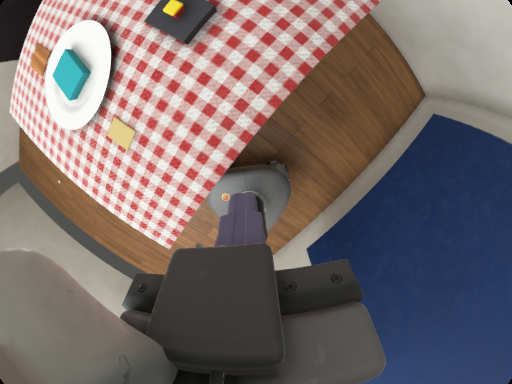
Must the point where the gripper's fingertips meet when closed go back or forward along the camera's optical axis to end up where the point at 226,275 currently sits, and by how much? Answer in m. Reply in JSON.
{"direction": "back", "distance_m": 0.112}

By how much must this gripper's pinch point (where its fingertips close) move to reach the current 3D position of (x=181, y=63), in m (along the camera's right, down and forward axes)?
(-0.148, -0.284, 0.161)

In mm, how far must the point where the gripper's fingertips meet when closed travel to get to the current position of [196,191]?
340

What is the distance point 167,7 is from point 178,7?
2.3 centimetres

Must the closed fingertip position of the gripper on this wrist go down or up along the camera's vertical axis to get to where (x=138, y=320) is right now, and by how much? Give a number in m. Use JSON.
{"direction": "down", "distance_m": 0.035}

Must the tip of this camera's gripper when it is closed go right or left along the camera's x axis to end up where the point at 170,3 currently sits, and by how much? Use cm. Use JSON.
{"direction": "left", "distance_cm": 15.0}

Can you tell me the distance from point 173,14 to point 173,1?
0.102 feet

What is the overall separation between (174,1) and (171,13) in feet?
0.093

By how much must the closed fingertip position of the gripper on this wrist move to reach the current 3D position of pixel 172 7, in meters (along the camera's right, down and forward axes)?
(-0.145, -0.354, 0.052)

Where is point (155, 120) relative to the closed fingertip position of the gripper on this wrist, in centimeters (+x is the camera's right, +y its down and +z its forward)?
(-22.1, -17.6, 21.7)

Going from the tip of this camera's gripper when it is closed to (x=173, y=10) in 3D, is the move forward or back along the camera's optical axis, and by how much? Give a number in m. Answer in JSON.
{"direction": "forward", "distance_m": 0.056}

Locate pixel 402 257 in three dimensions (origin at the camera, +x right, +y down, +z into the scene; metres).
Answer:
(0.608, 0.272, 0.596)

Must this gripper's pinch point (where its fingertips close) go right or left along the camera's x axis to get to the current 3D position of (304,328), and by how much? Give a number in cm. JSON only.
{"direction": "right", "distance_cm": 2.4}

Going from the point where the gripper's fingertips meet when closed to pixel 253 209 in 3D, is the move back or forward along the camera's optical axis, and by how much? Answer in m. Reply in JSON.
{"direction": "back", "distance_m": 0.029}

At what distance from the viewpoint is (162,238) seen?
0.542 m

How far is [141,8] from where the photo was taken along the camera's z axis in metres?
0.232

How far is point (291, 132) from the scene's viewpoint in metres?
1.144

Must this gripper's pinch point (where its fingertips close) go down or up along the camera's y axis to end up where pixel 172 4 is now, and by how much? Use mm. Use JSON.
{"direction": "up", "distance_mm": 360}

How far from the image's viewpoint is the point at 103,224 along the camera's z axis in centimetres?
145.9

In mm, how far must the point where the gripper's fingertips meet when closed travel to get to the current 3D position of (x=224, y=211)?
962
